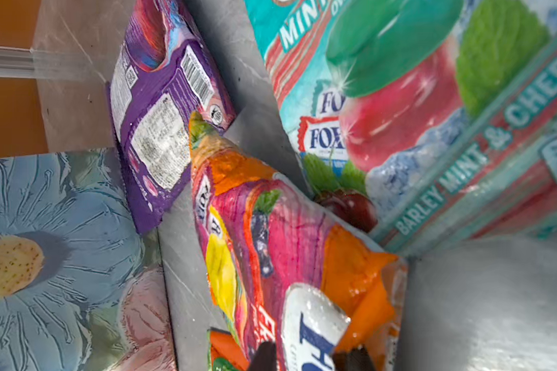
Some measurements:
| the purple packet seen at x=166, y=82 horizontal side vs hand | Left. |
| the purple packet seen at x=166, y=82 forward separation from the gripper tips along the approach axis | 17.2cm. |
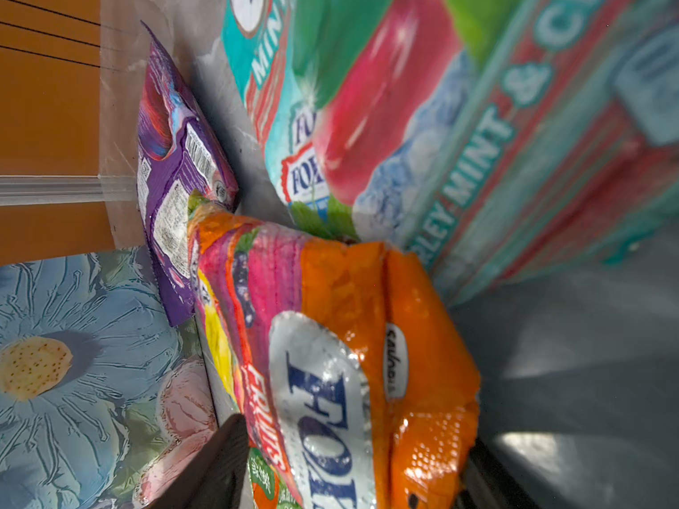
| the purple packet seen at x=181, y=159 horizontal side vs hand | Left. |
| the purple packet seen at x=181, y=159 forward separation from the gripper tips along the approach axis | 13.8cm. |
